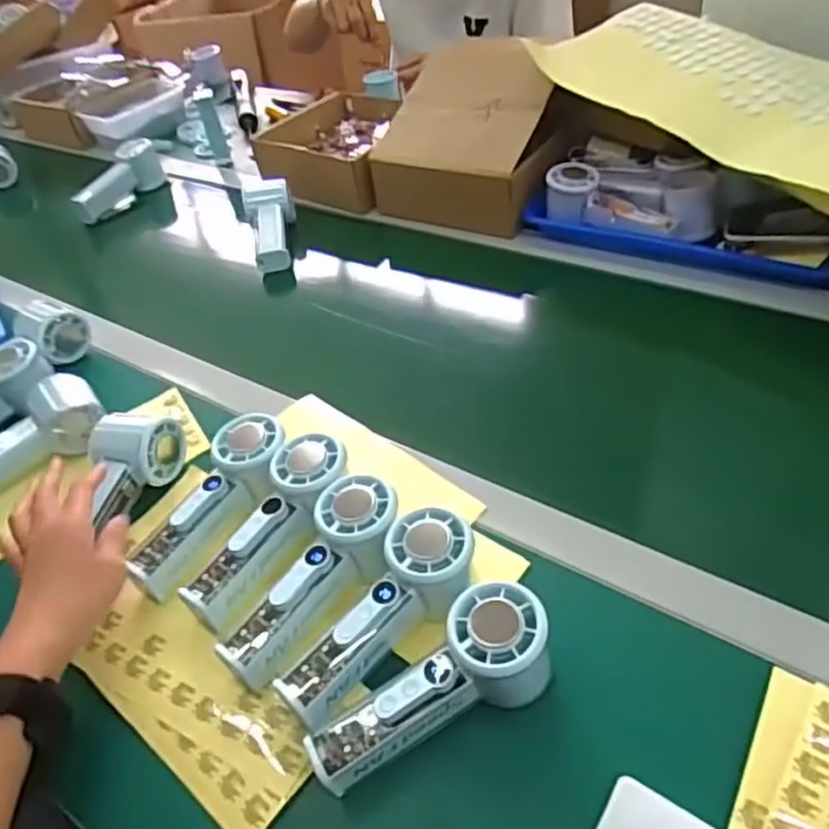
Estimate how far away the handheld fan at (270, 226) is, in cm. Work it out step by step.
Edge pixels: (261, 178), (284, 272)
Physical size ≈ 12.0 cm
Size in the image = √((284 - 261)² + (272 - 178)²) = 97 px
Focal length ≈ 690 px
Depth = focal length · physical size / size in the image = 690 · 12.0 / 97 = 85.4 cm
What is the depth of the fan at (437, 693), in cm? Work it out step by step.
Edge pixels: (334, 795), (543, 604)
Physical size ≈ 16.8 cm
Size in the image = √((543 - 334)² + (795 - 604)²) = 283 px
Depth = focal length · physical size / size in the image = 690 · 16.8 / 283 = 41.0 cm
